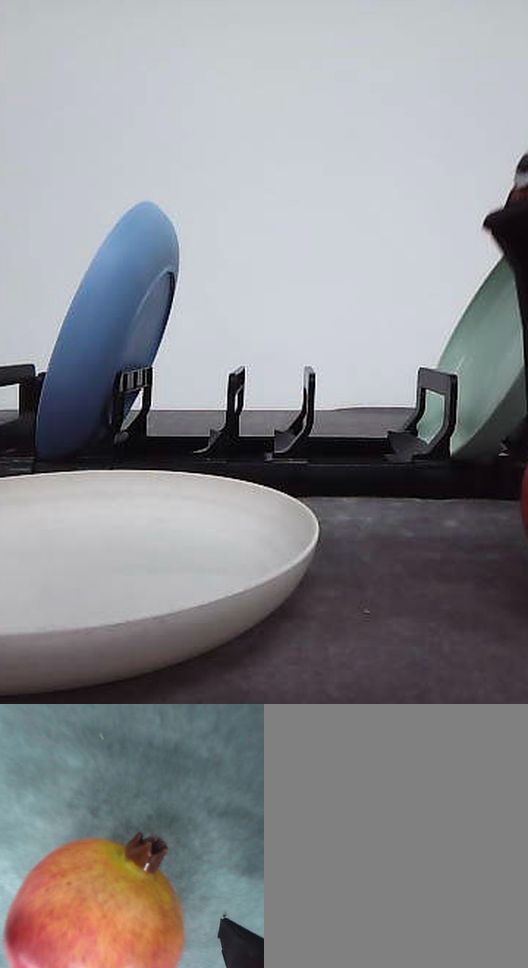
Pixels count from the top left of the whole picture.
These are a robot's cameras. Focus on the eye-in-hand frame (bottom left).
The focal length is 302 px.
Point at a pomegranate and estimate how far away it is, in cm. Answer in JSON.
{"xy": [96, 925], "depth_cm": 10.6}
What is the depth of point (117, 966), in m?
0.105
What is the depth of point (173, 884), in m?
0.166
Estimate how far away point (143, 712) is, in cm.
14.3
